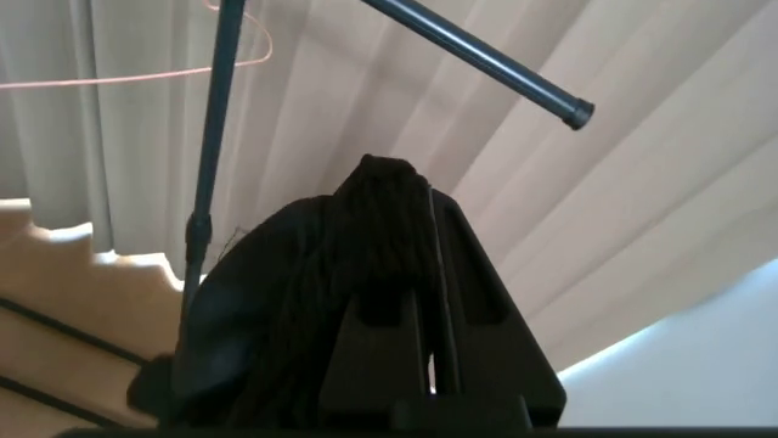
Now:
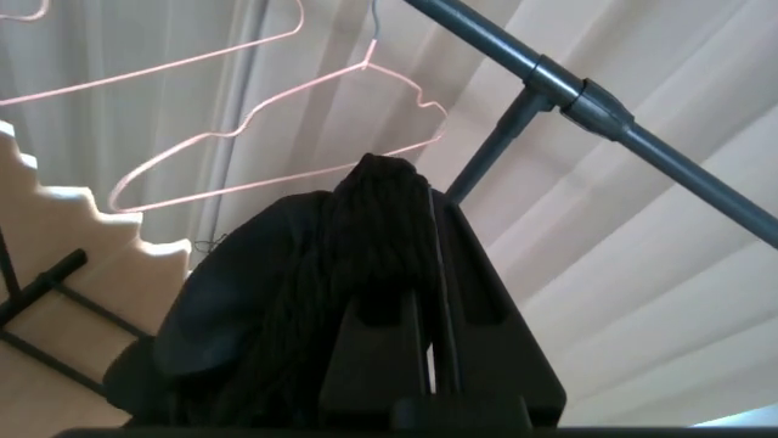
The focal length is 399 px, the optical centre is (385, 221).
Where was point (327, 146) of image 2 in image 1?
[193, 95]
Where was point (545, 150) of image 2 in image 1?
[402, 75]
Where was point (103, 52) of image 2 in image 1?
out of view
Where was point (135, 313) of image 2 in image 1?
[31, 298]
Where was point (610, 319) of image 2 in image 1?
[502, 249]
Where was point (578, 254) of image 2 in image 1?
[456, 184]
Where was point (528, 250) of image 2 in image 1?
hidden
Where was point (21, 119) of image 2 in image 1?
out of view
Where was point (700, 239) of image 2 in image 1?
[561, 151]
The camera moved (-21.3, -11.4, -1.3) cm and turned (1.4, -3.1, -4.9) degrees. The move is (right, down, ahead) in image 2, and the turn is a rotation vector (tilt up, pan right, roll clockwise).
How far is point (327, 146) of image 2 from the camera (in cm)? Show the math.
Match in image 1: (193, 95)
Lens distortion: small
Corrected for the turn = (193, 95) rotated by (-1.4, 3.1, 4.9) degrees = (231, 94)
Disparity in x = 231 − 327 = -96 px
Pixels from centre = 231 − 385 = -154 px
Depth = (focal length × move right − pixels from centre × move ahead) ÷ disparity = (399 × (-21.3) − (-154) × (-1.3)) ÷ (-96) = (-8498.7 − 200.2) ÷ (-96) = -8698.9 ÷ (-96) = 90.6 cm
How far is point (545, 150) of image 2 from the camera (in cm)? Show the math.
Match in image 1: (402, 75)
Lens distortion: small
Corrected for the turn = (402, 75) rotated by (-1.4, 3.1, 4.9) degrees = (435, 88)
Disparity in x = 435 − 545 = -110 px
Pixels from centre = 435 − 385 = 50 px
Depth = (focal length × move right − pixels from centre × move ahead) ÷ disparity = (399 × (-21.3) − 50 × (-1.3)) ÷ (-110) = (-8498.7 − (-65)) ÷ (-110) = -8433.7 ÷ (-110) = 76.7 cm
